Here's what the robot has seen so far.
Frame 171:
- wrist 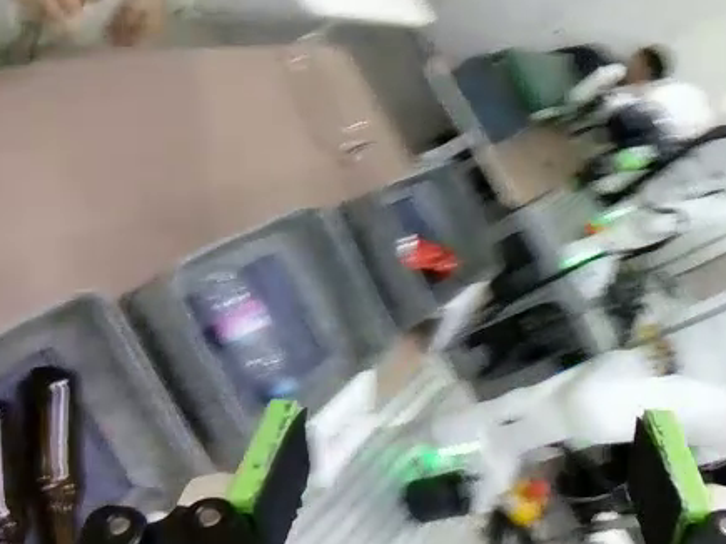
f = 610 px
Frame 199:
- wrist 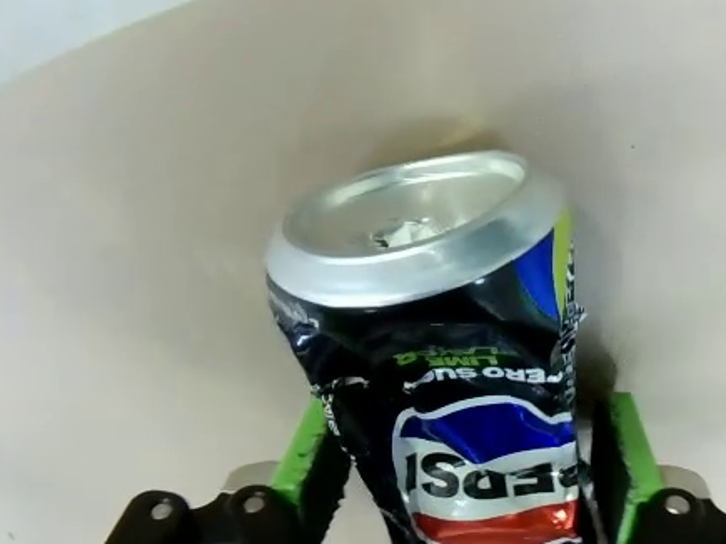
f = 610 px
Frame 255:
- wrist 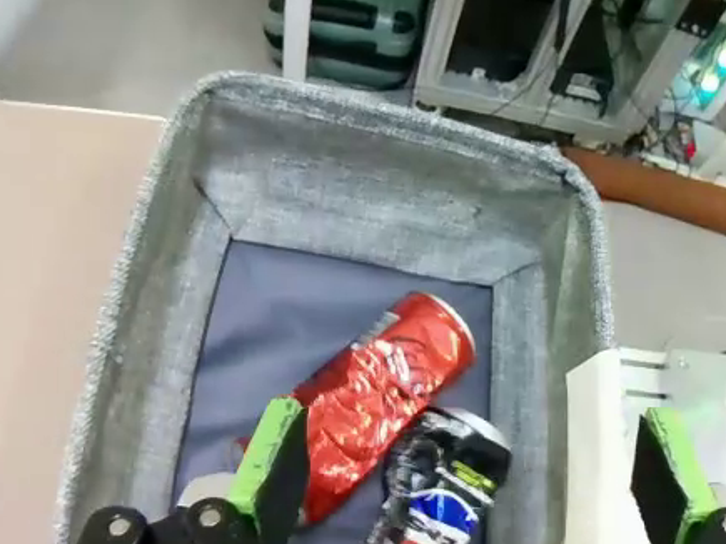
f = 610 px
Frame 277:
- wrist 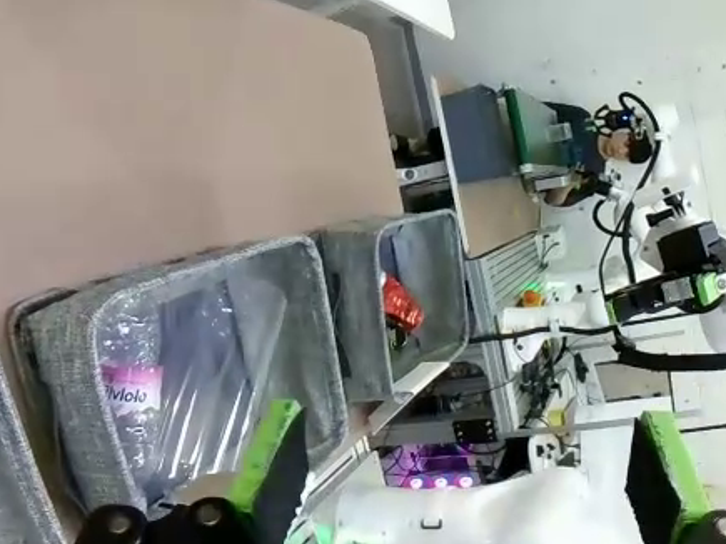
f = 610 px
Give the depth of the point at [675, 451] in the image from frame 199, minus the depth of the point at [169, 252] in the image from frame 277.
-15.7 inches
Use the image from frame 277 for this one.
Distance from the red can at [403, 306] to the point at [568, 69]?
121.2 inches
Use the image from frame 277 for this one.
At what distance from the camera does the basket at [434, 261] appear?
37.3 inches
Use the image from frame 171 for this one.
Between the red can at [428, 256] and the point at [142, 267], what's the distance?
19.9 inches
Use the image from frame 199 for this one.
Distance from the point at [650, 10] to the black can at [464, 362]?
3.1 inches
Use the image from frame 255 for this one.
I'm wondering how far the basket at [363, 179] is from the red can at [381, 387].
4.6 inches
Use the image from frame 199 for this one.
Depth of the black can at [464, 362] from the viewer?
3.8 inches
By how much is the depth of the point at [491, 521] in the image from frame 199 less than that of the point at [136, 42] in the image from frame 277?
16.6 inches
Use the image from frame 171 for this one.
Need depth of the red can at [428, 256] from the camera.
40.2 inches
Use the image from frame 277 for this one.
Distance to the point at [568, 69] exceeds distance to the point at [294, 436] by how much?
128.4 inches
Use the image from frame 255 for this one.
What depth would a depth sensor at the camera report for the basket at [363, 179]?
13.2 inches
